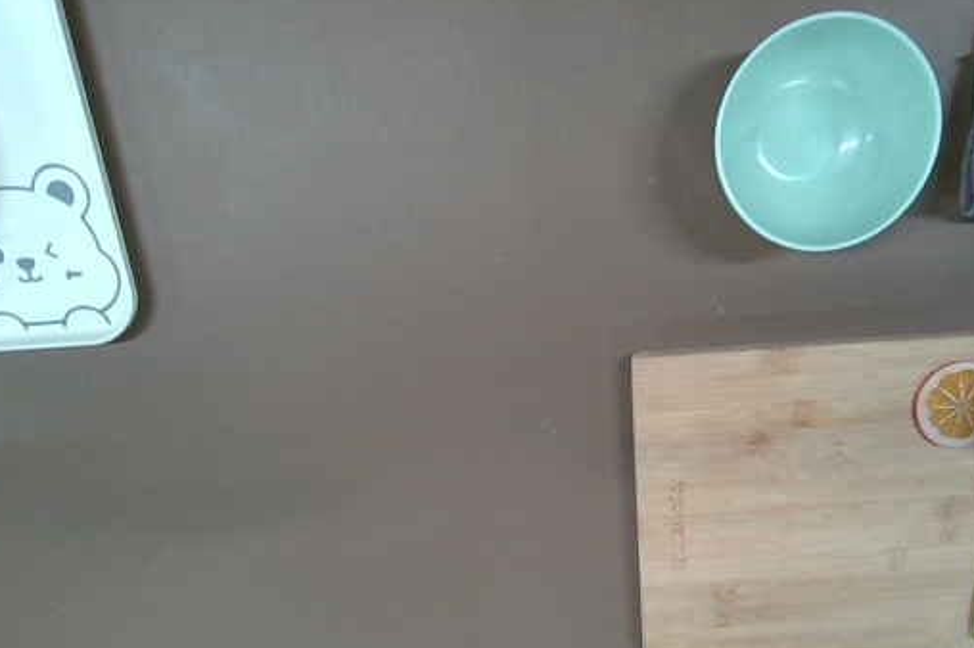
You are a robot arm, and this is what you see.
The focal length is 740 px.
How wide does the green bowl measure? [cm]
11.8 cm
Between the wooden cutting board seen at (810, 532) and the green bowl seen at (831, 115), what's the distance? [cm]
26.8 cm
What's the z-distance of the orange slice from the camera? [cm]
47.6 cm
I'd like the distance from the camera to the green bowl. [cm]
42.8 cm
